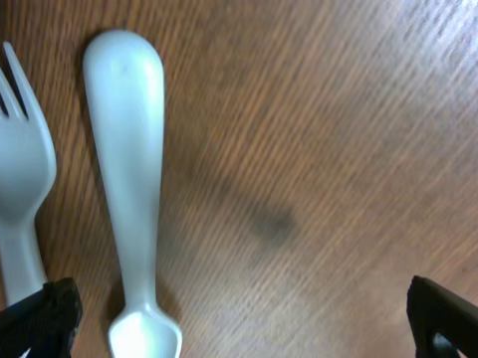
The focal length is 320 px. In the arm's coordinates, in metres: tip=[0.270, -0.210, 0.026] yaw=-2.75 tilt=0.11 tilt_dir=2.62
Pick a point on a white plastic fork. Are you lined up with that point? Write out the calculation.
White plastic fork: pixel (7, 138)
Going straight down, the gripper lands at: (230, 222)
Error right in the image ≈ -0.068 m
Error up in the image ≈ 0.040 m
Image right, in the arm's axes = (cos(yaw), sin(yaw)) = (cos(-2.75), sin(-2.75)) = (-0.924, -0.382)
Image up, in the arm's axes = (-sin(yaw), cos(yaw)) = (0.382, -0.924)
Move = error right * image right + error up * image up = -0.068 * (-0.924, -0.382) + 0.040 * (0.382, -0.924) = (0.078, -0.011) m
Target = tip + move = (0.270, -0.210) + (0.078, -0.011) = (0.348, -0.221) m
Distance to move = sqrt(0.078^2 + (-0.011)^2) = 0.079 m
Lined up (within 0.02 m)? 0.079 >= 0.02, so no
